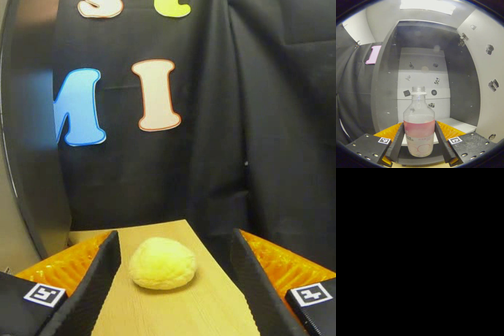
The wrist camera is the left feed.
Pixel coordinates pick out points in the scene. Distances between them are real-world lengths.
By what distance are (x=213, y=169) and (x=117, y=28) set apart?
2.223ft

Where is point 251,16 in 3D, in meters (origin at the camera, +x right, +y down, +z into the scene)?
(0.318, -0.640, 0.662)

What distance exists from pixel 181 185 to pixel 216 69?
0.498m

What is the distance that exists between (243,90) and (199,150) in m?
0.291

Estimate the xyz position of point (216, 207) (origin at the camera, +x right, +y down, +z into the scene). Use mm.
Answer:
(185, 177, 874)

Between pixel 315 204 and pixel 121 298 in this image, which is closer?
pixel 121 298

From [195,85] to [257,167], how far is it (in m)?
0.401

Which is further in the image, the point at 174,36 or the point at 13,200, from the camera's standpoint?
the point at 174,36

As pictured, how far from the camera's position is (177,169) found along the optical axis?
0.810 m

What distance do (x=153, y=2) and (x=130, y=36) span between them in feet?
0.740

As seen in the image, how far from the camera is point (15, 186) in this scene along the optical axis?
0.303 meters

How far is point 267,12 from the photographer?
0.605m

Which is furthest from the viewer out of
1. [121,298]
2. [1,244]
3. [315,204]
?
[315,204]

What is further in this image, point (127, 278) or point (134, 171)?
point (134, 171)

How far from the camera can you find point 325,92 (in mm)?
541

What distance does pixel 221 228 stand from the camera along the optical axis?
0.893 m

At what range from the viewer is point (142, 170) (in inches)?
30.18

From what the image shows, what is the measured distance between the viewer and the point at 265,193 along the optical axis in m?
0.763

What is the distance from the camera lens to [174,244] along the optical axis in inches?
20.82

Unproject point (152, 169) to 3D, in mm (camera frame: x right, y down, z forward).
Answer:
(-52, 8, 778)

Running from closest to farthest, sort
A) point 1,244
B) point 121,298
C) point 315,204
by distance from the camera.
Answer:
point 1,244 < point 121,298 < point 315,204

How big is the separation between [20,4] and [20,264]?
17.88 inches

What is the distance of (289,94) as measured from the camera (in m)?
0.646
